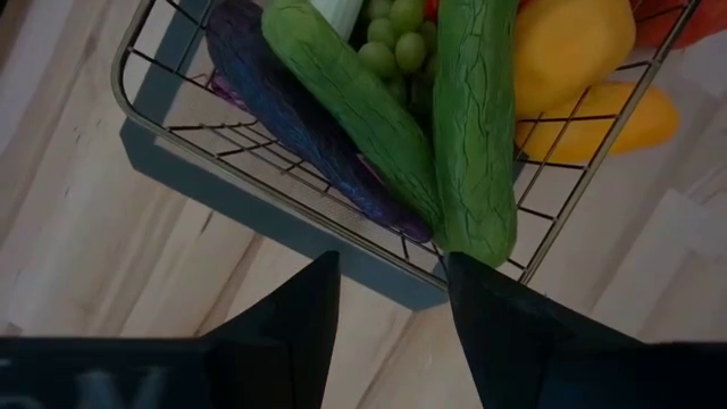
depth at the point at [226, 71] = 190 millimetres
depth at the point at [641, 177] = 305 millimetres
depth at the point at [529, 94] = 174 millimetres
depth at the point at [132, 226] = 296 millimetres
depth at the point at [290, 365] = 58 millimetres
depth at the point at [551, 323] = 64 millimetres
